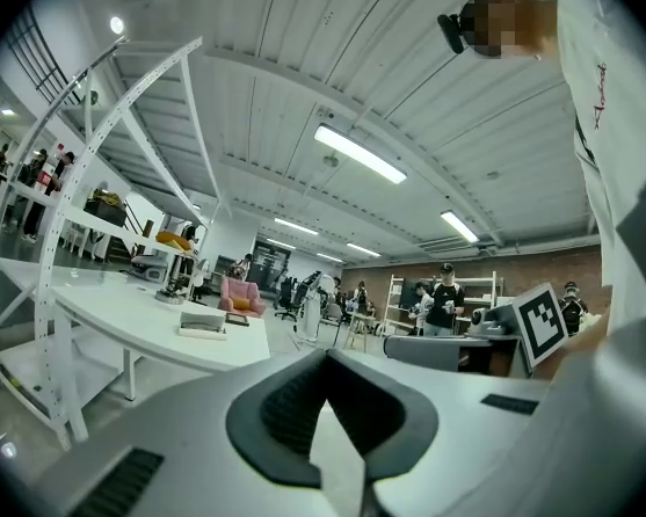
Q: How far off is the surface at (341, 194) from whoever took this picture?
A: ~3.28 meters
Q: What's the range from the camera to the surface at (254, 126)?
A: ~2.01 meters
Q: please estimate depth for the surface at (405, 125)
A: ~1.55 meters
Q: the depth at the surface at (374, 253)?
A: ~4.96 meters
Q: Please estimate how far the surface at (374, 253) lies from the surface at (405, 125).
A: ~3.70 meters
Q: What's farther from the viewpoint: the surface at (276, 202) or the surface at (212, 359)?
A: the surface at (276, 202)
